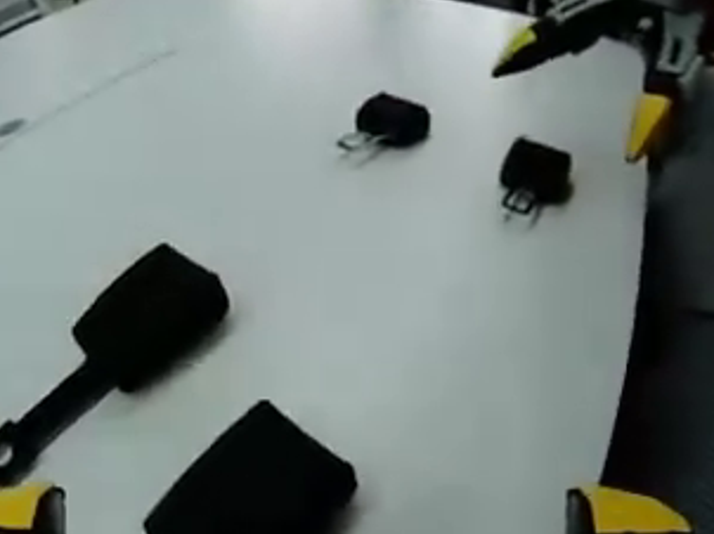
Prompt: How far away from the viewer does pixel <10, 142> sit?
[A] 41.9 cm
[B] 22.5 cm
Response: [A]

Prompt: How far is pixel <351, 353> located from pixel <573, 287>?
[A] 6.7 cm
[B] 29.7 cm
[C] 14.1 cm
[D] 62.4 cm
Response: [C]

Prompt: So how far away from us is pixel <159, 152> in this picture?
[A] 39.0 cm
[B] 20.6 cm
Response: [A]

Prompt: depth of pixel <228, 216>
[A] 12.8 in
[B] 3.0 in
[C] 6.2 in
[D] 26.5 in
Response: [A]

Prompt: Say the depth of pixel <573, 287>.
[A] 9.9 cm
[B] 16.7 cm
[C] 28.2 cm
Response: [C]

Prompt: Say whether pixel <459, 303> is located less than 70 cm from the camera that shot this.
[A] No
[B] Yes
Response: [B]

